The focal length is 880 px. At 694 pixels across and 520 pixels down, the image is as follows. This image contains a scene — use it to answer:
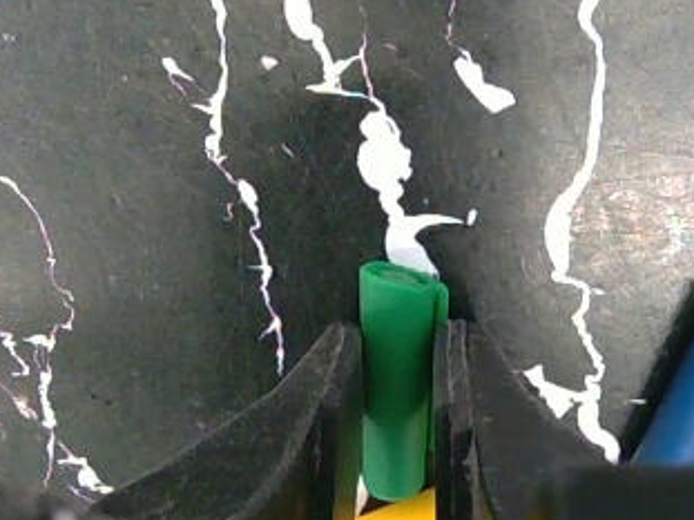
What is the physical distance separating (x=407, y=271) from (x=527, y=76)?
3.7 centimetres

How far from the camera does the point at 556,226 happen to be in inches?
5.61

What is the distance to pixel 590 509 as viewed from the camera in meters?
0.033

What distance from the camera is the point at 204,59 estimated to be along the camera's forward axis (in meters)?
0.138

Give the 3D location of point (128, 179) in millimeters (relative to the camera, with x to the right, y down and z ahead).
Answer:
(-35, -13, 147)

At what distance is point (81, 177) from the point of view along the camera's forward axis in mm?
148

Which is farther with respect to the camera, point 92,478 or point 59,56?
point 92,478

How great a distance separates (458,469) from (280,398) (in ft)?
0.089

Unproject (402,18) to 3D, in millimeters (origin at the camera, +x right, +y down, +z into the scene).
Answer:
(9, -37, 133)

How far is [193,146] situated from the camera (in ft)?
0.472

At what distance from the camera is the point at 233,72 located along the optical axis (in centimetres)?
13.9

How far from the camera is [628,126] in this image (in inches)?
5.33

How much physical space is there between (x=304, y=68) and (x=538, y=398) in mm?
70

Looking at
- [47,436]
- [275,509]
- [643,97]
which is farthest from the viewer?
[47,436]

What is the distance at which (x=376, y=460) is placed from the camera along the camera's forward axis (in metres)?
0.152

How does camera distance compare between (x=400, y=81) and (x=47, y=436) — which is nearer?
(x=400, y=81)

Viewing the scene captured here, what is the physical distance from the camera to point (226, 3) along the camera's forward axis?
0.443ft

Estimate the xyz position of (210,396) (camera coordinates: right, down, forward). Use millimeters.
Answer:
(-24, 24, 160)

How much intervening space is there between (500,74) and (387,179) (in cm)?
2.5

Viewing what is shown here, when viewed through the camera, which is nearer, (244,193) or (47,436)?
(244,193)

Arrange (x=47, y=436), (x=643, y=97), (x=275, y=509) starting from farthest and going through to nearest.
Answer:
(x=47, y=436), (x=643, y=97), (x=275, y=509)

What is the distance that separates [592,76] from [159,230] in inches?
2.94

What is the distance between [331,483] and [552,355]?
7.3 centimetres
